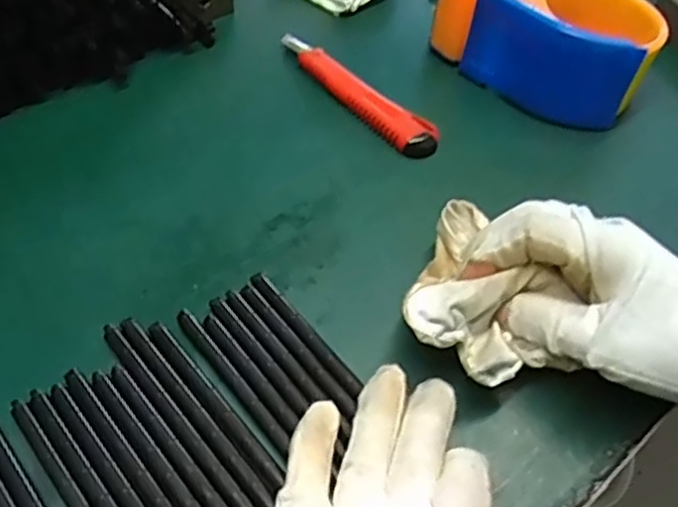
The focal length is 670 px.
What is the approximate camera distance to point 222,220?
0.361 meters

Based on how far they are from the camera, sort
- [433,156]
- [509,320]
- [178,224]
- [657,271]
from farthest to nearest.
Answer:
1. [433,156]
2. [178,224]
3. [509,320]
4. [657,271]

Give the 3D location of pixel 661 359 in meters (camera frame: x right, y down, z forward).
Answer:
(0.125, 0.041, 0.259)

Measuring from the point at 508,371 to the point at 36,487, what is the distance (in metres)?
0.198

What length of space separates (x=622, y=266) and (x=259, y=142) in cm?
22.1

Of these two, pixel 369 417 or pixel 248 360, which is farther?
pixel 248 360

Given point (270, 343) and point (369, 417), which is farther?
point (270, 343)

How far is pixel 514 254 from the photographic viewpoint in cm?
28.8

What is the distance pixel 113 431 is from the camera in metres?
0.280

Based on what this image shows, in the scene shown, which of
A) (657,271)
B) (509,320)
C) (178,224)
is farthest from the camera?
(178,224)

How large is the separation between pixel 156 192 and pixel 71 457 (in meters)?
0.155

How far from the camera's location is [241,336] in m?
0.309

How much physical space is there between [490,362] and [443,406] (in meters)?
0.027

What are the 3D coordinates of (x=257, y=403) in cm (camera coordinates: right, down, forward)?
(-3.5, 6.5, 28.9)

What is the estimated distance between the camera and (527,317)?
286 millimetres

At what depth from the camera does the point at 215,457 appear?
27.4 cm

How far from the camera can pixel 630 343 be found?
0.261m

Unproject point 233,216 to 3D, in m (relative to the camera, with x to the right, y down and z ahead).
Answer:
(-0.057, -0.020, 0.363)

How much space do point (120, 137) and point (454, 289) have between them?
0.761 feet

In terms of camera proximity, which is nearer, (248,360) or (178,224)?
(248,360)

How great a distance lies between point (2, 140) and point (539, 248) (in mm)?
313

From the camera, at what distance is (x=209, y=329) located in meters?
0.312

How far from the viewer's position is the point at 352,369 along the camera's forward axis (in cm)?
30.1
